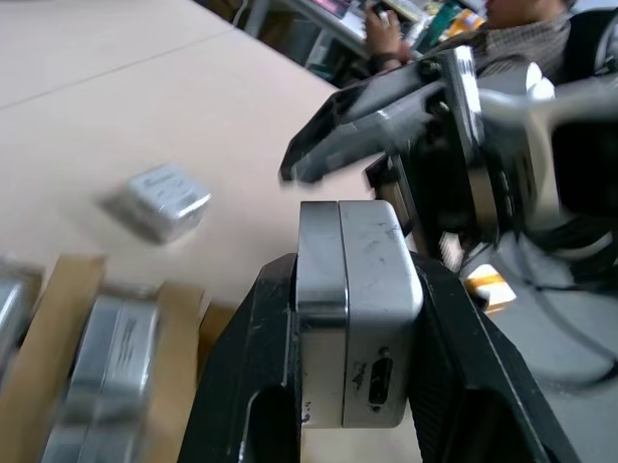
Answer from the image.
The direct distance between the surface at <380, 251> and the surface at <179, 368> works out to 0.113 m.
The direct distance between the surface at <494, 114> and the surface at <195, 292> works out to 0.142 m.
The direct distance between the surface at <158, 173> and the surface at <69, 373> works out to 0.157 m.
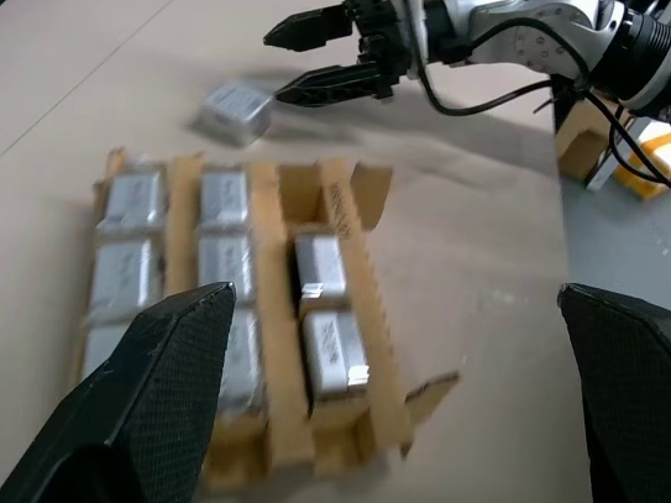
The direct distance between the surface at <202, 260> and the surface at <284, 241> works out to 0.046 m.
The direct distance between the surface at <304, 493> and the surface at <552, 220> works out to 0.265 m.
The direct distance between the surface at <504, 162> and the surface at <400, 424> works out to 0.266 m.
